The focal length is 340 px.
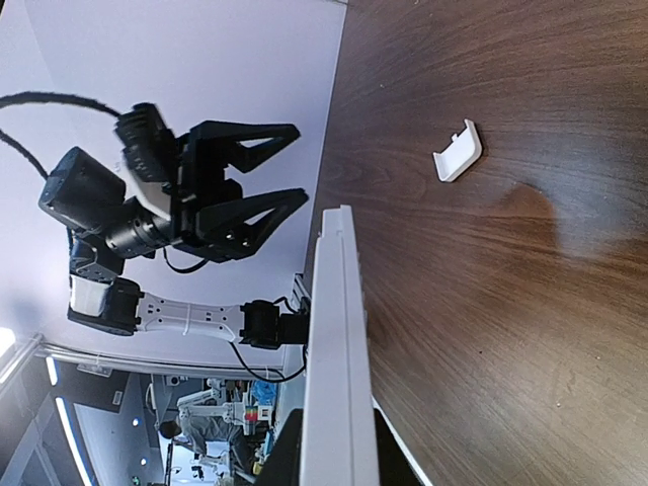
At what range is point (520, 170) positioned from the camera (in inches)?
8.87

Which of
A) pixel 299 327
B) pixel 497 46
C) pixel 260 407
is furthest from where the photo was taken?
pixel 260 407

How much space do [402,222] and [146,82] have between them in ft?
2.178

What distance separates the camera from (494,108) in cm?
25.3

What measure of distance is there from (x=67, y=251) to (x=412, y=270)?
82.2 cm

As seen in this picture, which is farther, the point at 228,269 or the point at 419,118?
the point at 228,269

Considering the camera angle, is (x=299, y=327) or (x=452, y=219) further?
(x=299, y=327)

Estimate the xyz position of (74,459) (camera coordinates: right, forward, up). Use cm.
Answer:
(-319.7, 286.6, -274.6)

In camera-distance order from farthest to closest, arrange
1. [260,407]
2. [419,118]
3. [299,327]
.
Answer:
[260,407], [299,327], [419,118]

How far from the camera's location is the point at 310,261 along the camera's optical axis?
0.761 meters

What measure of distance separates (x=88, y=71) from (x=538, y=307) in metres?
0.933

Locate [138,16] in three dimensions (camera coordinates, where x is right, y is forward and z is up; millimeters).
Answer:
(-454, 609, 533)

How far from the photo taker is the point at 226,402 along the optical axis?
1.370m

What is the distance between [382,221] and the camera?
446 mm

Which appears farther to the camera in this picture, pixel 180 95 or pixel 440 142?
pixel 180 95

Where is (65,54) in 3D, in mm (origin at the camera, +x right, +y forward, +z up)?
(-640, 576, 453)

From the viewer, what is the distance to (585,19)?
6.11 inches

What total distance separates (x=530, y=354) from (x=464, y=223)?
13.0cm

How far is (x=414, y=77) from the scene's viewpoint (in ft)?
1.264

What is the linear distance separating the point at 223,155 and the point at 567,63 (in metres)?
0.274

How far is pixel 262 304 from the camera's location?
63.7 centimetres

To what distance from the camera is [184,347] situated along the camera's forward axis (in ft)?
2.703

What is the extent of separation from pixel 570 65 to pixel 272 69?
67.9 cm
